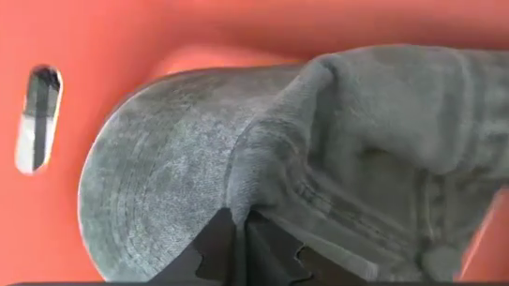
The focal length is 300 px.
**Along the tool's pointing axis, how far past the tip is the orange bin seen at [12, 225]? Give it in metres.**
Around 0.057 m.

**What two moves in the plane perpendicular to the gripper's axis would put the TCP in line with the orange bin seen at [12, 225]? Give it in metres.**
0.126 m left, 0.034 m down.

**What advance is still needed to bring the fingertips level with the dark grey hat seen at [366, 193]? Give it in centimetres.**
Around 2.1 cm.

